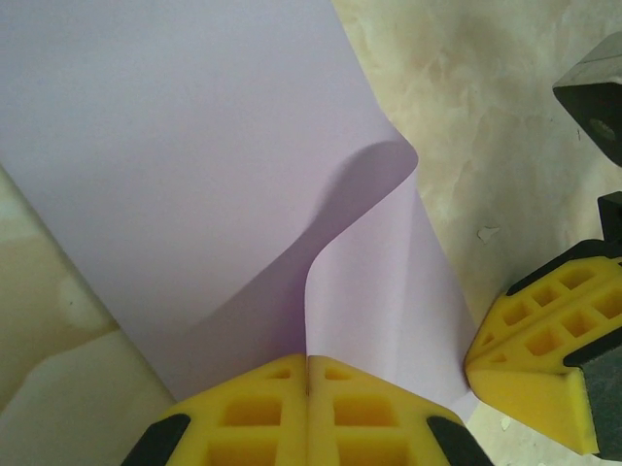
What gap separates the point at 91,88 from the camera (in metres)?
0.077

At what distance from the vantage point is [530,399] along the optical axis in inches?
4.77

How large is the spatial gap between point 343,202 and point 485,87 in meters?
0.097

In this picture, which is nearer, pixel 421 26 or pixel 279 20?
pixel 279 20

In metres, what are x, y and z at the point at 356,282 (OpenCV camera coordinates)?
(0.015, 0.014, 0.113)

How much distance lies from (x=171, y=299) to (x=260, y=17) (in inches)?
3.00

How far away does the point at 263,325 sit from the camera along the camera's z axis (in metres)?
0.096

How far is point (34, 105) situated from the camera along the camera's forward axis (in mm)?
72

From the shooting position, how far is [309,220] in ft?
0.346

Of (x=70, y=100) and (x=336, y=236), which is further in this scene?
(x=336, y=236)

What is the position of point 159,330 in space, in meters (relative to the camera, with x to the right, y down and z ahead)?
(-0.031, 0.020, 0.082)

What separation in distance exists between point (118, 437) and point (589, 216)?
0.815ft

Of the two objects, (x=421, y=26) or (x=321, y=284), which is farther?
(x=421, y=26)

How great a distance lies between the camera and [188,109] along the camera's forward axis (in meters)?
0.088

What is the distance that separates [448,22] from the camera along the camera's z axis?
148 millimetres

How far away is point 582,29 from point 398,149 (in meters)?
0.189

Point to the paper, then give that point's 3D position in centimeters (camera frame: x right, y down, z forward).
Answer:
[175, 146], at (-2.9, -2.0, 8.6)

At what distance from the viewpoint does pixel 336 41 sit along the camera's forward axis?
11.6 cm
